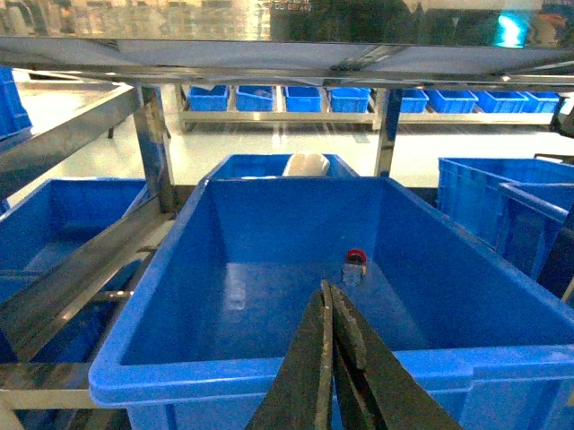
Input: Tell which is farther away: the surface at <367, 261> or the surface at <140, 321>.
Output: surface at <367, 261>
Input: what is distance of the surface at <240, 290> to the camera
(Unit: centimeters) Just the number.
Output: 62.4
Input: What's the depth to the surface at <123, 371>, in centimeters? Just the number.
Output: 21.6
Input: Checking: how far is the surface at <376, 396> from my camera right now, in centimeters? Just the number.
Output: 6.4
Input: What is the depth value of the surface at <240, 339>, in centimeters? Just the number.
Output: 51.1
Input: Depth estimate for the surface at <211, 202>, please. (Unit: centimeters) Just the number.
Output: 65.0
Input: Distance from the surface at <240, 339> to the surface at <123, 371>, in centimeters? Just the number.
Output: 30.5
